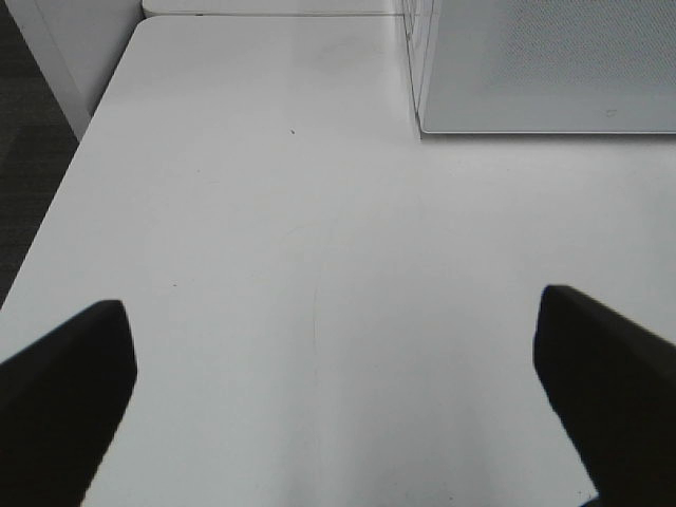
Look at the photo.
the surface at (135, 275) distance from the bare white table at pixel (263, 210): 12.2cm
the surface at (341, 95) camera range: 59.0cm
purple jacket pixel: No purple jacket visible
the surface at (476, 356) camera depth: 38.1cm
